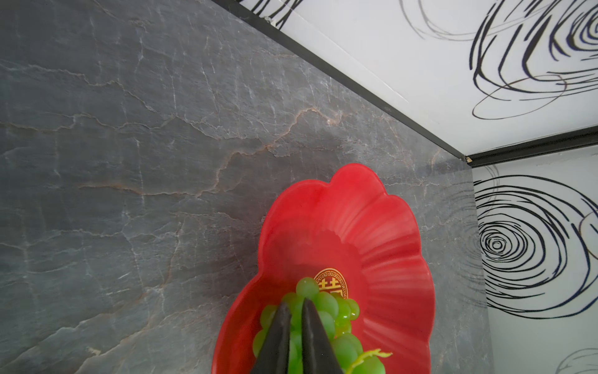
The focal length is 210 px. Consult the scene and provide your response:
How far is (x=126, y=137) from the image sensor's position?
0.476 ft

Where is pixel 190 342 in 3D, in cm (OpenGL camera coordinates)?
(-7.7, -10.3, -15.1)

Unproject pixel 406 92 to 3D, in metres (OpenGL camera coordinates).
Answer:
(0.191, 0.158, -0.364)

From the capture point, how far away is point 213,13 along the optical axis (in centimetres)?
19.4

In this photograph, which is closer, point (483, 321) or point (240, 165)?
point (240, 165)

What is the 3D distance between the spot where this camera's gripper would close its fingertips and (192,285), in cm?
10.0

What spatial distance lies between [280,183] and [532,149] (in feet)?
2.103

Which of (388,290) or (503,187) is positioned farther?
(503,187)

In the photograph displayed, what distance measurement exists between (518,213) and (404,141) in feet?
1.343

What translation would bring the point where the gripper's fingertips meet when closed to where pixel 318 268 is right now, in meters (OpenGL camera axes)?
(0.023, -0.027, -0.127)

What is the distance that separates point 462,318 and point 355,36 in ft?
1.663

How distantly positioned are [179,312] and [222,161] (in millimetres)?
111

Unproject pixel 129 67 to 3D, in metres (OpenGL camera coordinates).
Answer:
(-0.122, 0.083, -0.151)

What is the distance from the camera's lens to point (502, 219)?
1.760ft

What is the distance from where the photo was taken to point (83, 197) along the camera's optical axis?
12.9cm

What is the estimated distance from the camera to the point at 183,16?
0.584ft

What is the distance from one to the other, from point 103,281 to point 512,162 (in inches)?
31.33

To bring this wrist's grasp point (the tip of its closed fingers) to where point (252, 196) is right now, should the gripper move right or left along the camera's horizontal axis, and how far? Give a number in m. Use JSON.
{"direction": "left", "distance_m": 0.040}

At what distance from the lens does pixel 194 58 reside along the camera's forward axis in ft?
0.586

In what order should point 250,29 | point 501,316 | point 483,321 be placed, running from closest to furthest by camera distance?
1. point 250,29
2. point 483,321
3. point 501,316

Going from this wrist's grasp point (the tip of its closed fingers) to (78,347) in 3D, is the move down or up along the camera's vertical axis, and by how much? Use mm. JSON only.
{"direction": "down", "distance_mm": 34}

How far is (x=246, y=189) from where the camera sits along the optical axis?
19.0 cm

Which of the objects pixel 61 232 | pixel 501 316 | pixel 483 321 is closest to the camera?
pixel 61 232

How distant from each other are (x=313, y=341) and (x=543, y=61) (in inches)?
18.41

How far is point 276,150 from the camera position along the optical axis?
0.213m

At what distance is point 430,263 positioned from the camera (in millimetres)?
364

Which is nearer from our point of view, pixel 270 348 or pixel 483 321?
pixel 270 348
